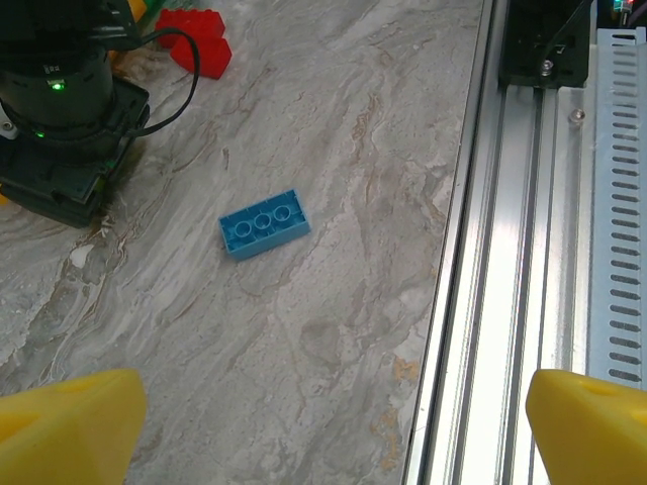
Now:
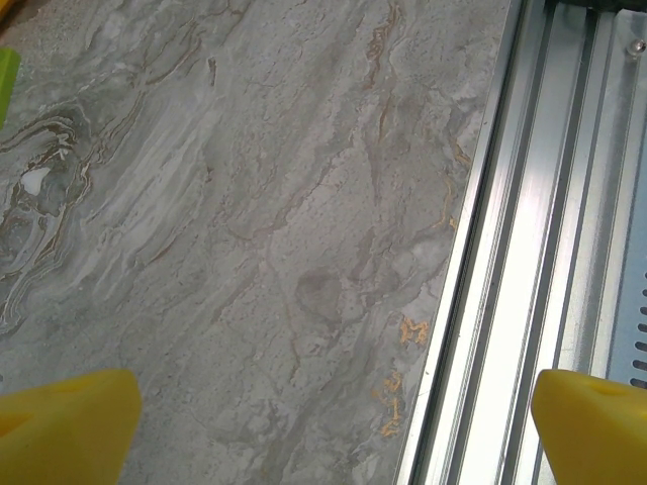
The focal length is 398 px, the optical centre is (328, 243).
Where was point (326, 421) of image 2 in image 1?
[330, 457]
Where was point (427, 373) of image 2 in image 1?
[422, 409]
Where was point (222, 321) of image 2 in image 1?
[237, 369]
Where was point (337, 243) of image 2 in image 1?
[334, 294]
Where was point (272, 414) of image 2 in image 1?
[282, 452]
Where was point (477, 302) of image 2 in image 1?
[461, 341]
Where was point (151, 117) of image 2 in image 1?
[176, 198]
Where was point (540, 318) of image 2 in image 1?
[519, 354]
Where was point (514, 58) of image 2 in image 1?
[476, 130]
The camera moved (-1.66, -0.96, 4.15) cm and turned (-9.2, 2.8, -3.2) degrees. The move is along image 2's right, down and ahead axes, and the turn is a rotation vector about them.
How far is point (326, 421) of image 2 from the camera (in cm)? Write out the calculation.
Match in image 1: (330, 457)
Lens distortion: small
Without the rotation = (330, 457) rotated by (9.2, -2.8, 3.2) degrees = (302, 380)
Shift in y = 380 − 421 = -41 px
Pixels from centre = 380 − 243 = 137 px
Depth = (focal length × move down − pixels from centre × move ahead) ÷ shift = (398 × (-0.96) − 137 × 4.15) ÷ (-41) = (-382.08 − 568.55) ÷ (-41) = -950.63 ÷ (-41) = 23.2 cm
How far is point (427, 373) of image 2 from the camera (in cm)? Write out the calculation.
Match in image 1: (422, 409)
Lens distortion: small
Without the rotation = (422, 409) rotated by (9.2, -2.8, 3.2) degrees = (390, 341)
Shift in x = 390 − 427 = -37 px
Pixels from centre = 390 − 328 = 62 px
Depth = (focal length × move right − pixels from centre × move ahead) ÷ shift = (398 × (-1.66) − 62 × 4.15) ÷ (-37) = (-660.68 − 257.3) ÷ (-37) = -917.98 ÷ (-37) = 24.8 cm
